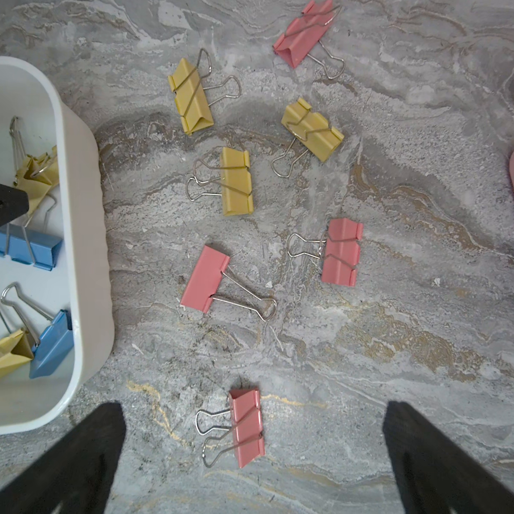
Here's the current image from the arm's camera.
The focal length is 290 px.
Input: left or right: which way must the blue clip at (23, 247) shift to be centred horizontally in the frame?
A) right B) left
Output: A)
Input: If the storage box at (93, 266) stays put, must the gripper move to the right to align with it?
A) Yes B) No
Output: B)
